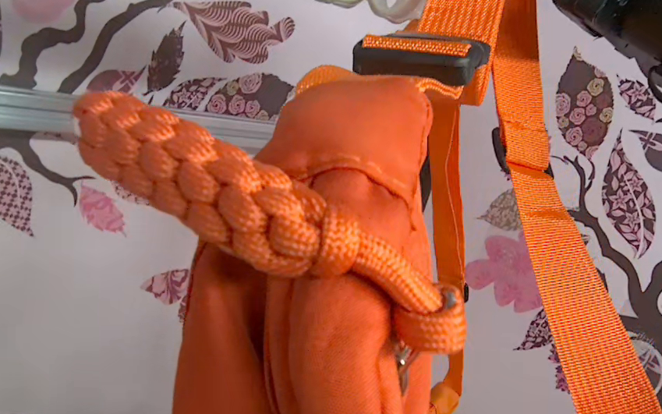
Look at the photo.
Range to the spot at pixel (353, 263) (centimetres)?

8.9 cm.

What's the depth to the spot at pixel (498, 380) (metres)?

0.765 m.

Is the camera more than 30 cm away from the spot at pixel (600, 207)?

Yep.

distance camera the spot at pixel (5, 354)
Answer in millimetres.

591 mm.

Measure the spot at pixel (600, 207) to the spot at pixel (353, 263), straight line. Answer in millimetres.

680 mm.

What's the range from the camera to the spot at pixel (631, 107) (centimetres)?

64.9 cm.

